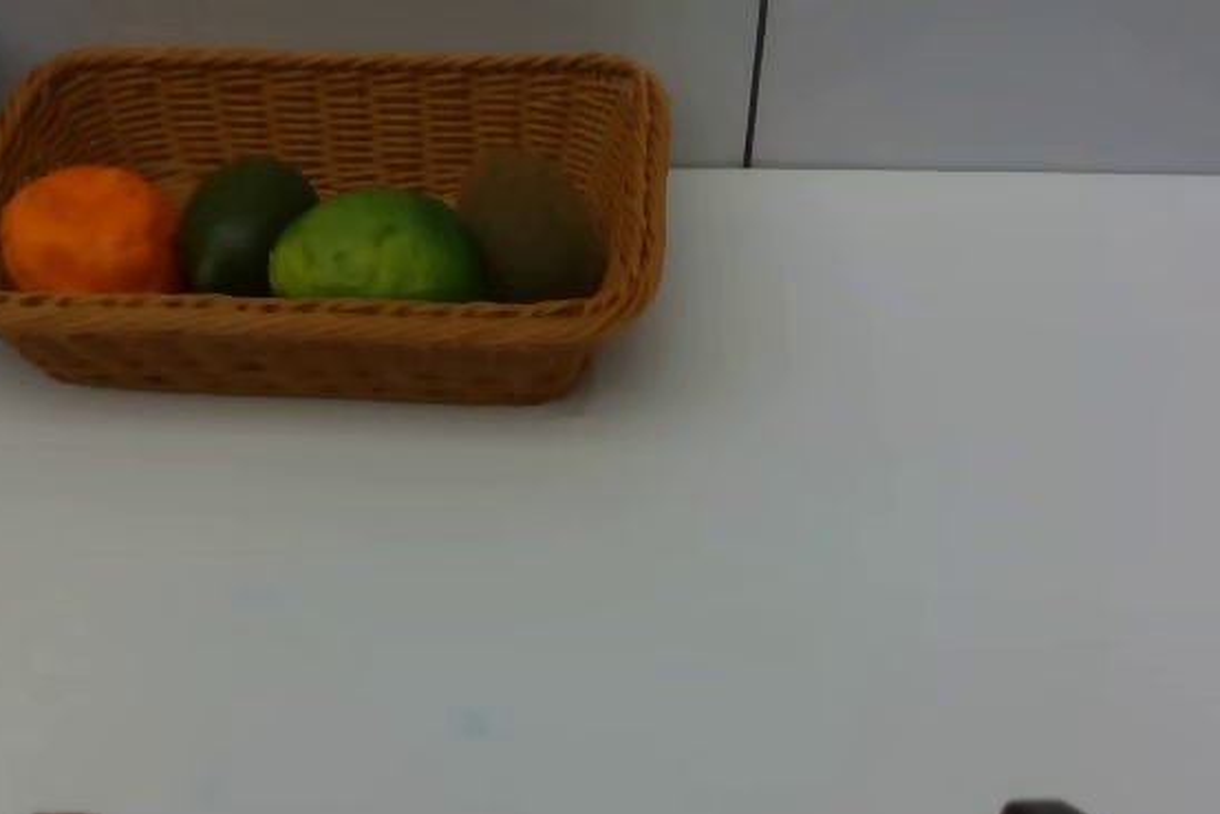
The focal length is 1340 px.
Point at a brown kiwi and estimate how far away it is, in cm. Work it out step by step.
Pixel: (532, 228)
Edge pixels: (480, 245), (588, 206)
Span in pixels = √((588 - 480)² + (245 - 206)²) = 115 px
Actual span ≈ 4.9 cm
Depth = focal length × actual span / span in pixels = 1340 × 4.9 / 115 = 57.1 cm
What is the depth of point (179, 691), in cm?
46.5
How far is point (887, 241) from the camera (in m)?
0.630
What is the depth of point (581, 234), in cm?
54.8
